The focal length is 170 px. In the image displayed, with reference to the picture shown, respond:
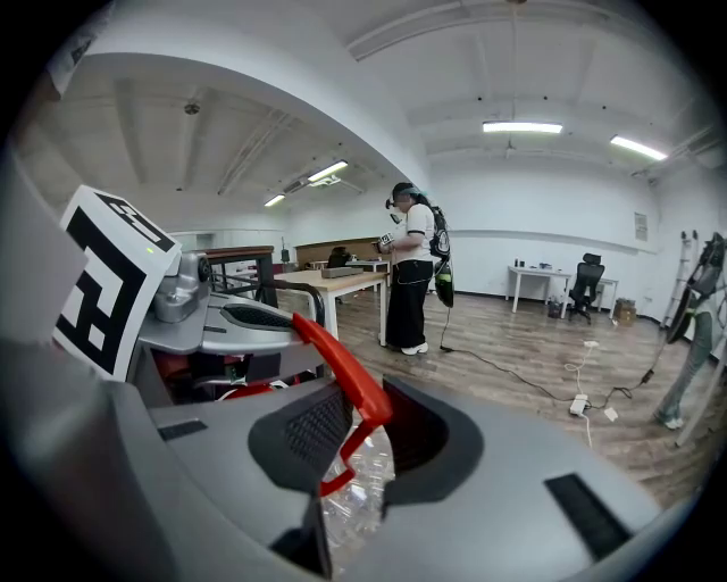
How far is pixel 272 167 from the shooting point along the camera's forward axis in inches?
140.16

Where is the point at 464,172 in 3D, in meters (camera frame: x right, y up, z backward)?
(2.107, 2.649, -2.985)

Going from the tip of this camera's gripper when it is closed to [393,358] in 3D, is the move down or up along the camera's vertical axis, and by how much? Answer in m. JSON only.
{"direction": "down", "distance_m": 0.552}

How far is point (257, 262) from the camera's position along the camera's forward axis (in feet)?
3.470

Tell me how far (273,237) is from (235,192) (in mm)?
2087

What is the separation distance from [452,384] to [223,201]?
729.6cm

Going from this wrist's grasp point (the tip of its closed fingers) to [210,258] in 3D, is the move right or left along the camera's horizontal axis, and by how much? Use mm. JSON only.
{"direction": "left", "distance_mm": 802}

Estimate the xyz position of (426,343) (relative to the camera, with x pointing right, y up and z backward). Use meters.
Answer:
(0.572, -0.495, -1.577)

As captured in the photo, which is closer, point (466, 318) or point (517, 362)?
point (517, 362)

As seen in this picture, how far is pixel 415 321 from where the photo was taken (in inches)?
56.38

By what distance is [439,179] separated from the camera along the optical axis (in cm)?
332.7

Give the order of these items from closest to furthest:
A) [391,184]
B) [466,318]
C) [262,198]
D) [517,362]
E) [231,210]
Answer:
[517,362]
[466,318]
[391,184]
[231,210]
[262,198]

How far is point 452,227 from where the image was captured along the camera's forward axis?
347.2cm

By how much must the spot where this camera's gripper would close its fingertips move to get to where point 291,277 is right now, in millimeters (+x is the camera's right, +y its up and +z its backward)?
(-685, 190, -1360)

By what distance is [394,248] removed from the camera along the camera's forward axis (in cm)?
127.3

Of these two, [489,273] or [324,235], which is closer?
[489,273]

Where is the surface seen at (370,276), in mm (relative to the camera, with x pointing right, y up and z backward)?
(25, 132, -1377)

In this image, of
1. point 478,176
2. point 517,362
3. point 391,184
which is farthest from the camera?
point 391,184

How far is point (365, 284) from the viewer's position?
1.304 meters

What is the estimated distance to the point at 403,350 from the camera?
5.058 ft

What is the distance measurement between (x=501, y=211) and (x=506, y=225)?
0.982ft

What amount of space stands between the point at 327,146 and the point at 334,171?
579mm

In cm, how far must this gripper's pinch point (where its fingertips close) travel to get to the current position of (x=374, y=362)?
147.4

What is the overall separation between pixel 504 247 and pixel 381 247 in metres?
3.313

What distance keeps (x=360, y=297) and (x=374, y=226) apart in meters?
2.094

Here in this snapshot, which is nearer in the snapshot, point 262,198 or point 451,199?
point 451,199

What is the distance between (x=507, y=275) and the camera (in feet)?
10.014
